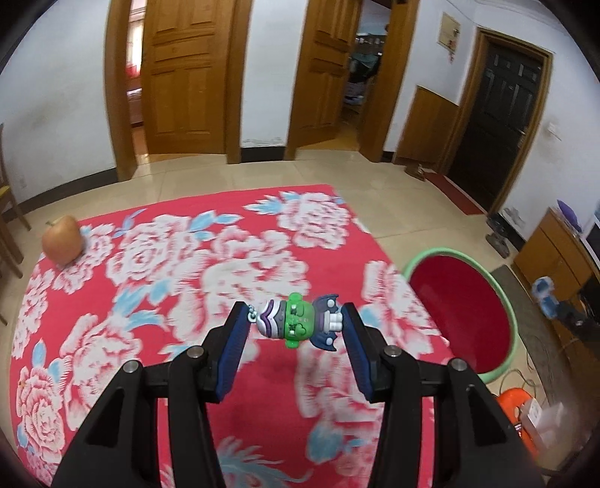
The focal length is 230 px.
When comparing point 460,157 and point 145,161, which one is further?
point 460,157

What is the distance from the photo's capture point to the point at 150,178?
138.3 cm

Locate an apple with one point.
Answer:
(62,240)

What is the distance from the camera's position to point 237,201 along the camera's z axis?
345 millimetres

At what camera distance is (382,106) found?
1.710m

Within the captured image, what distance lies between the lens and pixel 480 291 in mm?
335

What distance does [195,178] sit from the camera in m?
1.427

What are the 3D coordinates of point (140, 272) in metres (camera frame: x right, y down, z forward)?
(-0.184, 0.028, 0.225)

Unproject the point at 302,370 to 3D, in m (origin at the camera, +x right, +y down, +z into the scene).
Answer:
(0.004, 0.105, 0.180)

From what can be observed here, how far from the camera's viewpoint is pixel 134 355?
0.158 m

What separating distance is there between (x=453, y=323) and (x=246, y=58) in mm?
1690

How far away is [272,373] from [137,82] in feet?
11.443

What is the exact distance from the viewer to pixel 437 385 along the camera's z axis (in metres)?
0.060

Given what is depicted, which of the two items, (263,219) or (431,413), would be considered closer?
(431,413)

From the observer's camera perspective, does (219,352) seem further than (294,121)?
No

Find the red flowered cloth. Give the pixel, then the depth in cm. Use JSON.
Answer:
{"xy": [188, 270], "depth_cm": 23.9}

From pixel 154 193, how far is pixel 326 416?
154.2cm

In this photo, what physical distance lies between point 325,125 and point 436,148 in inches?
50.86

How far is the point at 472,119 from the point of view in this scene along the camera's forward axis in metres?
1.718
